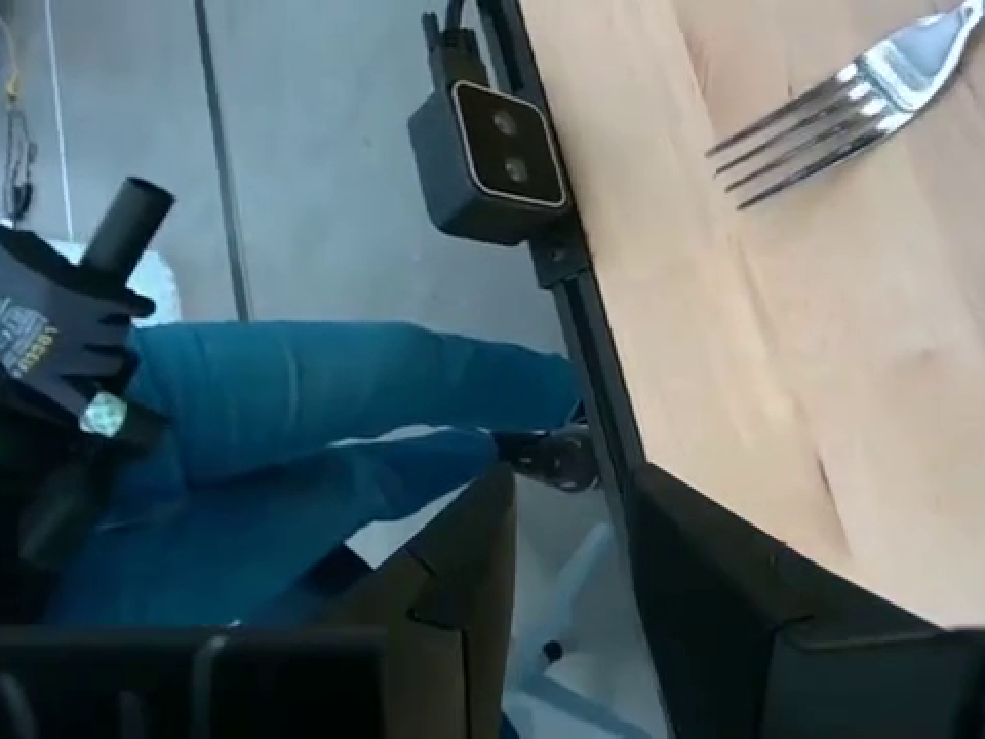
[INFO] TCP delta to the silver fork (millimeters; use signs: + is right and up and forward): [84, 61, 94]
